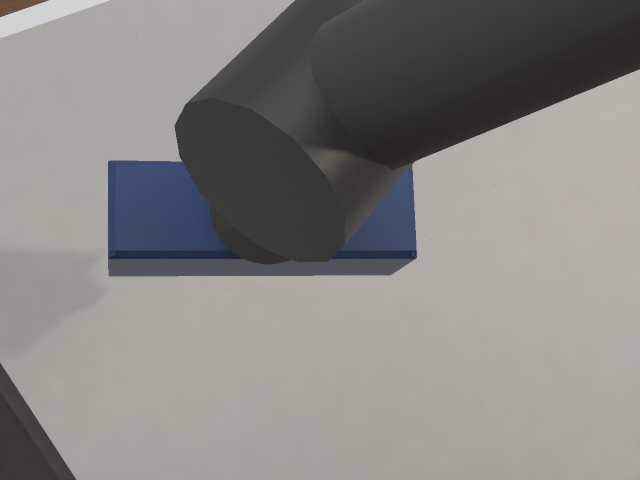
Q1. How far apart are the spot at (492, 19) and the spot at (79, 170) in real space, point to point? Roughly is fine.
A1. 38 centimeters

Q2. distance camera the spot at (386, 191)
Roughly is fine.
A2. 32 centimeters

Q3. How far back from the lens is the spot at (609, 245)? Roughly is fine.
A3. 77 centimeters

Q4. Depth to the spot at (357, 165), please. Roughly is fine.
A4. 30 centimeters

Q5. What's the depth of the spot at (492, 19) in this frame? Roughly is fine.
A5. 26 centimeters

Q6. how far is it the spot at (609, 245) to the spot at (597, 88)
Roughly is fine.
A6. 14 centimeters

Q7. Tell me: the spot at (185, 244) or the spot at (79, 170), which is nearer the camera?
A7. the spot at (185, 244)

